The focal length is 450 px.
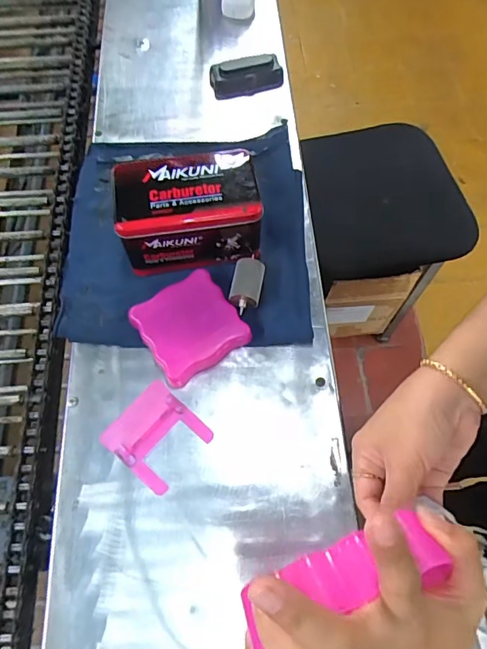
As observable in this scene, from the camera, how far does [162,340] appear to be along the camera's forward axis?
19.77 inches

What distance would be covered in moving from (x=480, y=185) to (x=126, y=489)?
159.2cm

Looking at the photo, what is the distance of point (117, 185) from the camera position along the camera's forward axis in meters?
0.502

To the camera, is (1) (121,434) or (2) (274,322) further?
(2) (274,322)

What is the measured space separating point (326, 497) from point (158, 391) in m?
0.203

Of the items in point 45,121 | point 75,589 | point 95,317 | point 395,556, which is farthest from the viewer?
point 45,121

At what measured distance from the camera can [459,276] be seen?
1.371 metres

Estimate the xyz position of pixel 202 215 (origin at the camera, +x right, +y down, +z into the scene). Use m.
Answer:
(-0.044, -0.115, 0.480)

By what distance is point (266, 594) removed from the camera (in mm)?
183

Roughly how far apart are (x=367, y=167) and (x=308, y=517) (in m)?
0.769

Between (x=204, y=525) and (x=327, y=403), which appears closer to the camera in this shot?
(x=204, y=525)

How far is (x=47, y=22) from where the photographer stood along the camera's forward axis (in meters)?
0.783

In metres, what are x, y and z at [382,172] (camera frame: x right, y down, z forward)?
(0.295, -0.324, 0.967)

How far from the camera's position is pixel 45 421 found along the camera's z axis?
512mm

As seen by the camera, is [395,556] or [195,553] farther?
[195,553]

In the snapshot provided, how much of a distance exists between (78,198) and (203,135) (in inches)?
7.76

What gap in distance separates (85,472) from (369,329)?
2.875ft

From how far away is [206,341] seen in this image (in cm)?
50.0

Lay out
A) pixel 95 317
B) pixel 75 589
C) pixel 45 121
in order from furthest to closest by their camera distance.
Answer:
1. pixel 45 121
2. pixel 95 317
3. pixel 75 589

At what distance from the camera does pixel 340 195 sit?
0.981 metres

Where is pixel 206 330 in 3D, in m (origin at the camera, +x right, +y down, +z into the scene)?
(-0.042, 0.006, 0.508)

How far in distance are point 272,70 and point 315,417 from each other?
52.7 cm

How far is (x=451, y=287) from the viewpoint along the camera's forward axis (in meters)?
1.385
